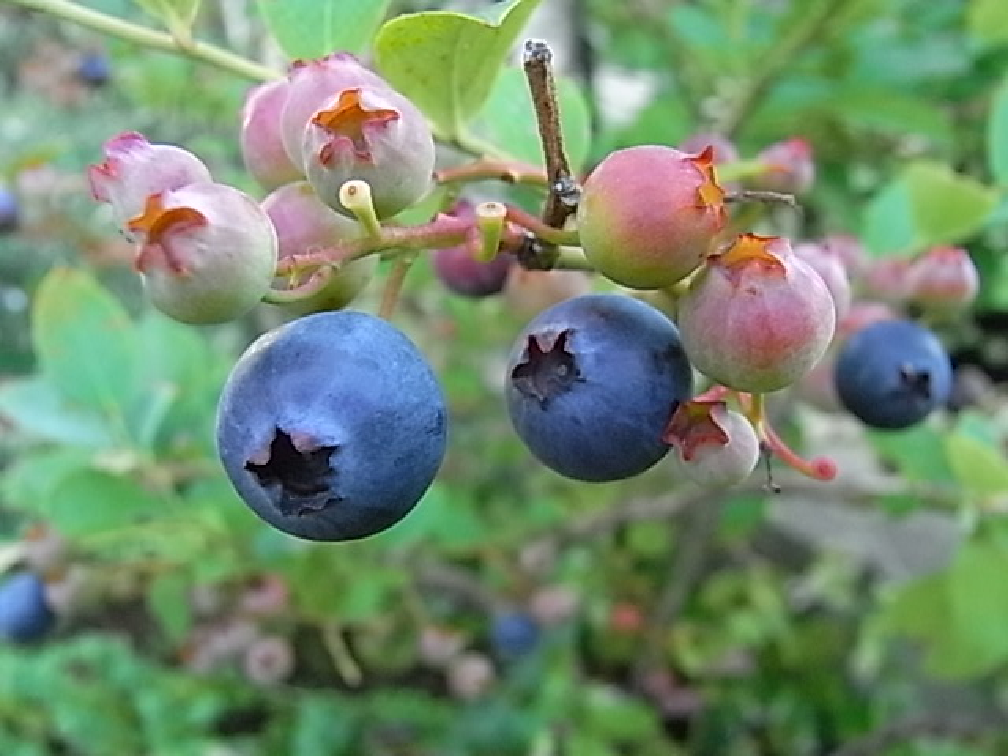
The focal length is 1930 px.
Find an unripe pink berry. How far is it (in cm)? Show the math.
Location: (756, 315)
Edge pixels: (706, 374), (804, 262)
Size in the image = sqrt((804 - 706)^2 + (374 - 262)^2) = 149 px
True size ≈ 1.0 cm
Distance from the camera = focal length * true size / size in the image = 1930 * 1.0 / 149 = 13.0 cm
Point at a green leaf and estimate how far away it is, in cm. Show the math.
Location: (84, 340)
Edge pixels: (52, 270), (118, 415)
Size in the image = sqrt((118 - 52)^2 + (415 - 270)^2) = 159 px
True size ≈ 2.0 cm
Distance from the camera = focal length * true size / size in the image = 1930 * 2.0 / 159 = 24.3 cm
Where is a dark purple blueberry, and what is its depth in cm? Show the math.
Location: (331, 426)
Edge pixels: (262, 517), (402, 334)
Size in the image = sqrt((402 - 262)^2 + (517 - 334)^2) = 230 px
True size ≈ 1.5 cm
Distance from the camera = focal length * true size / size in the image = 1930 * 1.5 / 230 = 12.6 cm
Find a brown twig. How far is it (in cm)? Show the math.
Location: (550, 133)
Edge pixels: (534, 40), (563, 224)
Size in the image = sqrt((563 - 534)^2 + (224 - 40)^2) = 186 px
True size ≈ 1.2 cm
Distance from the camera = focal length * true size / size in the image = 1930 * 1.2 / 186 = 12.5 cm
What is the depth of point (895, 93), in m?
0.284
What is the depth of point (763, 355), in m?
0.130
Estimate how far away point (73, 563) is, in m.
0.279
